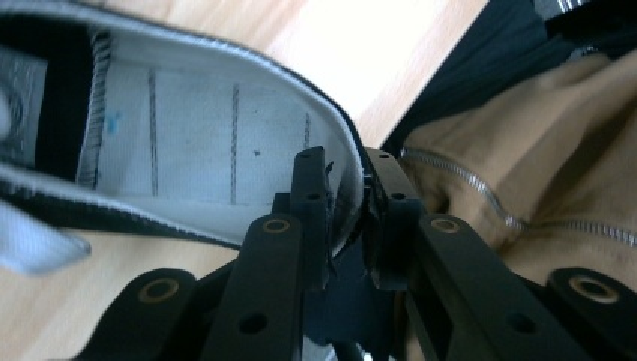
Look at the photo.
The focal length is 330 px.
Measure how far the silver zip at <475, 181> and the point at <18, 69> are from each other.
Approx. 25.5cm.
Tell me the distance from the viewpoint to the silver zip at <475, 181>.
Approx. 24.0cm.
For this photo, is the point at <220, 137> or the point at <458, 133> closer to the camera?
The point at <220, 137>.
